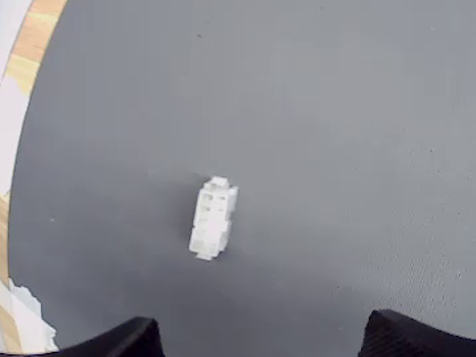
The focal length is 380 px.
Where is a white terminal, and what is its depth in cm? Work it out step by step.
Position in the image: (218, 196)
Edge pixels: (195, 214), (230, 222)
Size in the image = sqrt((230 - 195)^2 + (222 - 214)^2) = 36 px
Real size ≈ 1.2 cm
Distance from the camera = focal length * real size / size in the image = 380 * 1.2 / 36 = 12.7 cm
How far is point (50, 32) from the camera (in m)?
0.157
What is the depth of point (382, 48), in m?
0.147
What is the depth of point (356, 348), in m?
0.138
